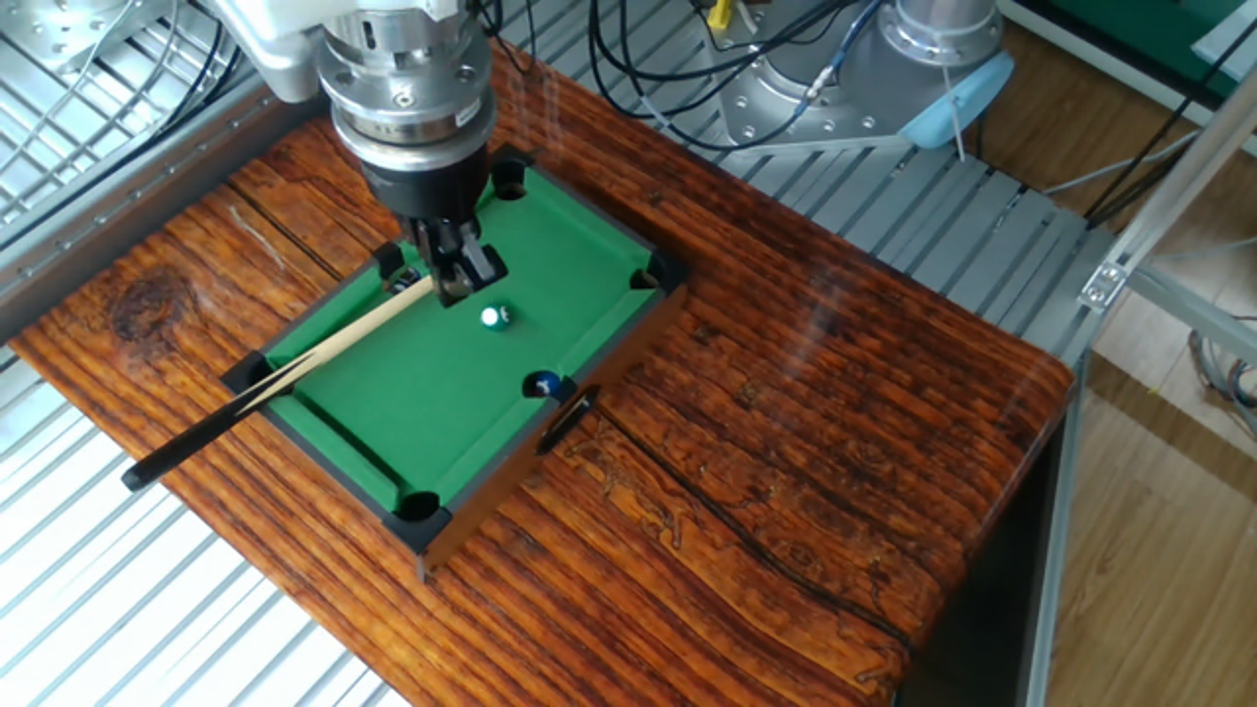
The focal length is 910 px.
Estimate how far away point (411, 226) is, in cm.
58.4
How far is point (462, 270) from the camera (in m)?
0.564
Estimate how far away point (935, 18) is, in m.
0.795
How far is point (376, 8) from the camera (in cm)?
41.2
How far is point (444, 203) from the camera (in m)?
0.524
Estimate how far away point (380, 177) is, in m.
0.510
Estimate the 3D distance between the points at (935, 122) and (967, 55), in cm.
6.7
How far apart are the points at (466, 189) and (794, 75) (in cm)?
57.6
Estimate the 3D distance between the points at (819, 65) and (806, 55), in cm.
2.0
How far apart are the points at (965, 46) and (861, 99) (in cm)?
13.1
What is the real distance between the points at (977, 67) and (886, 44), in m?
0.085
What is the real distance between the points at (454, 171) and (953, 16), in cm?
50.7
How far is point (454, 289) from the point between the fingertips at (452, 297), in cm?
6.7
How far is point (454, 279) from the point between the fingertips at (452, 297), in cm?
8.0
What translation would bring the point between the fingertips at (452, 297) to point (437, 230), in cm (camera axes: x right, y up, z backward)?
0.9, 3.5, 9.8
